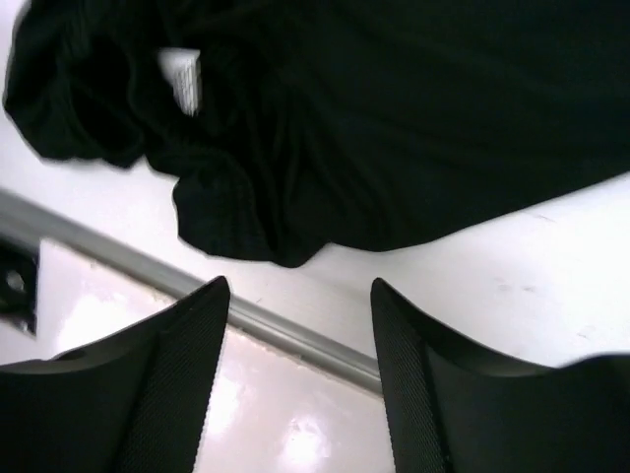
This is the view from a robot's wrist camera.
> Horizontally speaking, is the small white label located at 180,79 right of the tool tip?
Nope
> Along the gripper's pointing direction, how far is the fingertip plane from the small white label located at 180,79 in millimetres?
178mm more.
